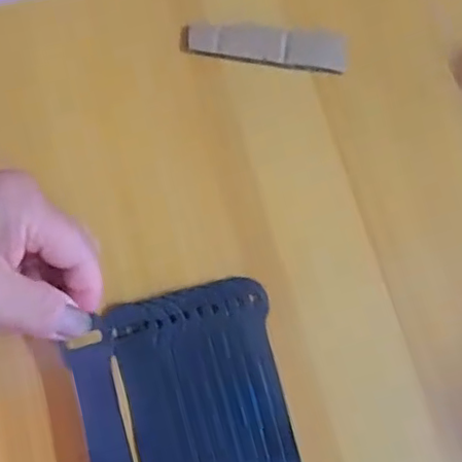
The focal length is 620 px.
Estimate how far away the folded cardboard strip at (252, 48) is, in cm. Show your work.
Edge pixels: (180, 37), (346, 54)
Actual size ≈ 9.1 cm
Apparent size = √((346 - 180)² + (54 - 37)²) = 167 px
Depth = focal length × actual size / apparent size = 620 × 9.1 / 167 = 33.8 cm
